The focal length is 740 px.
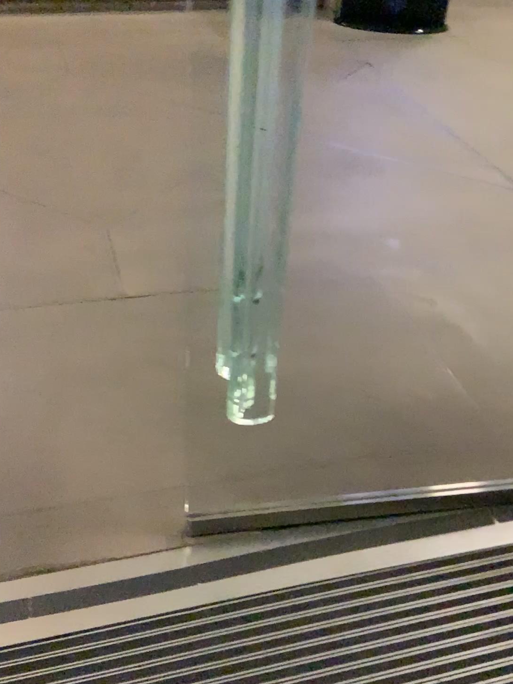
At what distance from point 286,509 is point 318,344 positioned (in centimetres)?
68

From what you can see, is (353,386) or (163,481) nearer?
(163,481)

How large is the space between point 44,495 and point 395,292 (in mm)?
1390

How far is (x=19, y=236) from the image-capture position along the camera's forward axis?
2716mm

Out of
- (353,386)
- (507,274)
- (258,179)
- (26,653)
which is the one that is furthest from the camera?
(507,274)

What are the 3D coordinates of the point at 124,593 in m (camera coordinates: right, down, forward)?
(-0.28, 0.53, 1.55)

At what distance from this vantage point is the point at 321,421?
6.62ft

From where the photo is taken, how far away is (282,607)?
1.55 meters

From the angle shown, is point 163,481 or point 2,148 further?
point 2,148

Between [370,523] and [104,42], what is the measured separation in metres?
3.98

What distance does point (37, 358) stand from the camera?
216cm

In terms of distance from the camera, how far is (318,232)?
9.45ft

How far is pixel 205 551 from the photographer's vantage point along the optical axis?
1652 mm

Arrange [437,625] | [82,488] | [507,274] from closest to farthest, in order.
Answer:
[437,625]
[82,488]
[507,274]

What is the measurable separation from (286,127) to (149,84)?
3.11m

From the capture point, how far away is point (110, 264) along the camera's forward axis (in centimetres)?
260

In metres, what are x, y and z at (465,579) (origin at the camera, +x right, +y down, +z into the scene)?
(0.46, 0.52, 1.64)

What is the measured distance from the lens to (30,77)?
4119 millimetres

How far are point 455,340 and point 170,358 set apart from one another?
898mm

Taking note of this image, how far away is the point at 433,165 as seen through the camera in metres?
3.46

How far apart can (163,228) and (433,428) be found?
1328 mm

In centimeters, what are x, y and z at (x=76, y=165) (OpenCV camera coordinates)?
(-78, -77, 322)

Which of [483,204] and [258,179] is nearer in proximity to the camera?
[258,179]
